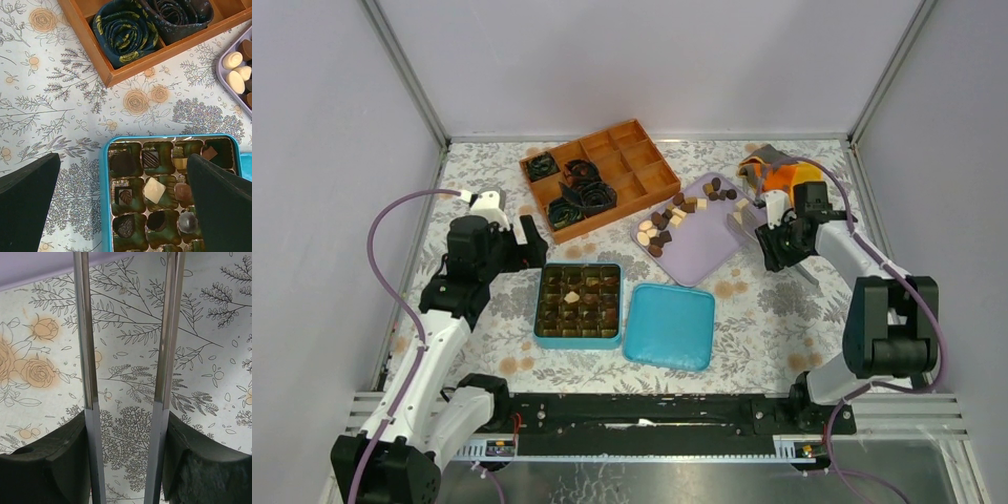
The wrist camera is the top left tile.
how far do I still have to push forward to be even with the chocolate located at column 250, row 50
26.6 centimetres.
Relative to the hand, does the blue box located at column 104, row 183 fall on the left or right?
Left.
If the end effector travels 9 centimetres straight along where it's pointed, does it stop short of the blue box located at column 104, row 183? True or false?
False.
